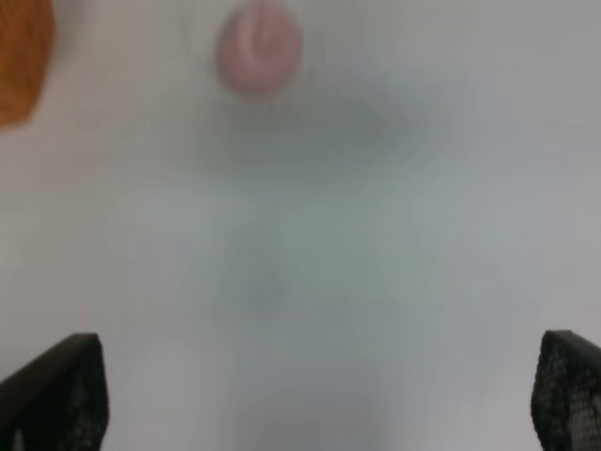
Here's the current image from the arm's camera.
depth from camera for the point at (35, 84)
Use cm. About 39.0 centimeters
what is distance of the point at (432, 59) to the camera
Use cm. About 40.9 centimeters
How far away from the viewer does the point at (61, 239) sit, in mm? About 363 millimeters
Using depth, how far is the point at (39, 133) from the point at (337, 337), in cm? About 24.1 centimeters
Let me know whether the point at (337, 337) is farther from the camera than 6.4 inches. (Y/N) Y
